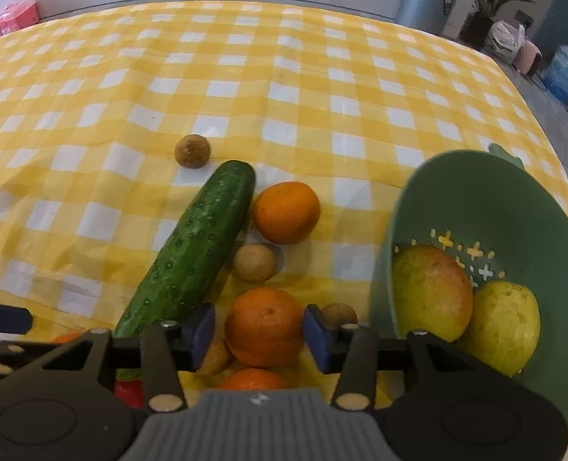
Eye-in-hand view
1. From the spot at pixel (524, 290), how far is the mango at (430, 292) (centimeters)? Return JSON.
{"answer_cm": 8.1}
2. how far away is the cucumber at (190, 251) from the camera in this shot
I need it in centimeters. Return JSON.
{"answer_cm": 17.4}
3. Give the pixel coordinates of a green colander. Return JSON.
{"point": [489, 188]}
